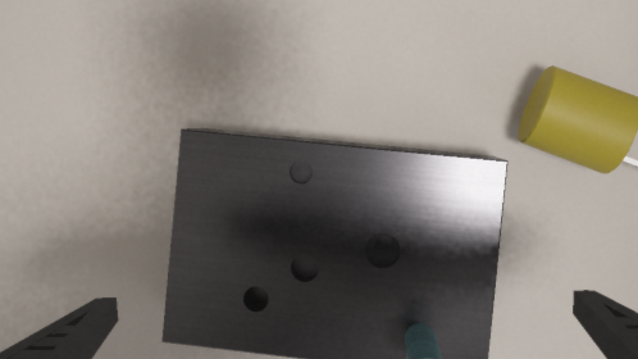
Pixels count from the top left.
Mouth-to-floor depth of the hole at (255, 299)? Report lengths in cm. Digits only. 1
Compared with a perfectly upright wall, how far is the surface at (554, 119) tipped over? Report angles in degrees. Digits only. 79
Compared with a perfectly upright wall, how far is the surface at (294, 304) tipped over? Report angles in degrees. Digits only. 90
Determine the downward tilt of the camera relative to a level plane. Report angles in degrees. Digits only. 82
